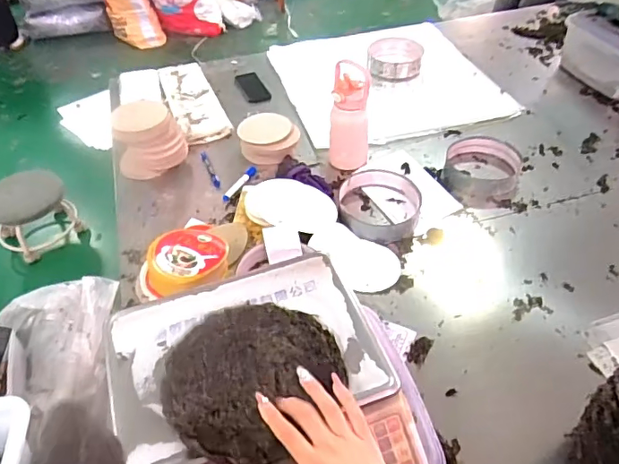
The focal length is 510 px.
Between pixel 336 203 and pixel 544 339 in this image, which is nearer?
pixel 544 339

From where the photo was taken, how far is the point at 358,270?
1067 millimetres

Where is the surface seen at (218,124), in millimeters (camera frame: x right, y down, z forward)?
(-256, -299, 1412)

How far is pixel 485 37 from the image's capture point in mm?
1830

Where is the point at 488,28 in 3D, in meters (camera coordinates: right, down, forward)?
(0.647, -0.738, 1.873)

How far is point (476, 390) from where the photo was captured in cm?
88.9

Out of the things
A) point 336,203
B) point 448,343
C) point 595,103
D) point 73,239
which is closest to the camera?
point 448,343

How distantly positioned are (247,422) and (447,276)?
0.643 metres

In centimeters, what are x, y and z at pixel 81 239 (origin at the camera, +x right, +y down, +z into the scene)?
(-91.0, 3.0, 200.1)

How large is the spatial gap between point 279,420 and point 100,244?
1.779 metres

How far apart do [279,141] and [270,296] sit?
713 mm

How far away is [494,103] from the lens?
148.8 cm

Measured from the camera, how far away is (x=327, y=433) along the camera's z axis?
0.497m

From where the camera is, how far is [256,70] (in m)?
1.644

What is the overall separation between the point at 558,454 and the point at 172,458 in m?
0.613

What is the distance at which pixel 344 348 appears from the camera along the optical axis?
620mm

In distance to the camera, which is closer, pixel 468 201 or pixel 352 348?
pixel 352 348

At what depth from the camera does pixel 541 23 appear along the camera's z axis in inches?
73.17

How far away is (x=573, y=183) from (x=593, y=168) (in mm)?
91

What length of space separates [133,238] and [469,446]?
788mm

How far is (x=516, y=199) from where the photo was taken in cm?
122.0

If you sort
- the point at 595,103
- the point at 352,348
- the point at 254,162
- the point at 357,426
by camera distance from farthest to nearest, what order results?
the point at 595,103 > the point at 254,162 > the point at 352,348 > the point at 357,426

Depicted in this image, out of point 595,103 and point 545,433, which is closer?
point 545,433
